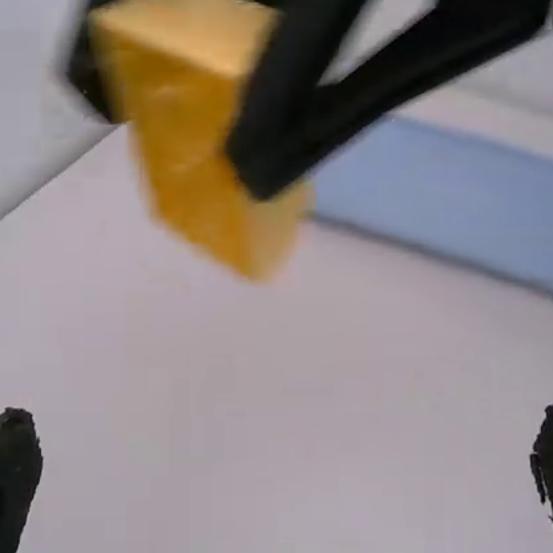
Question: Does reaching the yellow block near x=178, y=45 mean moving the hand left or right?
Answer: Left.

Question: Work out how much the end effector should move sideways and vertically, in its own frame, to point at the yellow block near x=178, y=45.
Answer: 1.7 cm left, 6.5 cm up.

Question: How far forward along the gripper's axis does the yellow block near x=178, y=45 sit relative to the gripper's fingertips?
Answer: Around 1.7 cm.

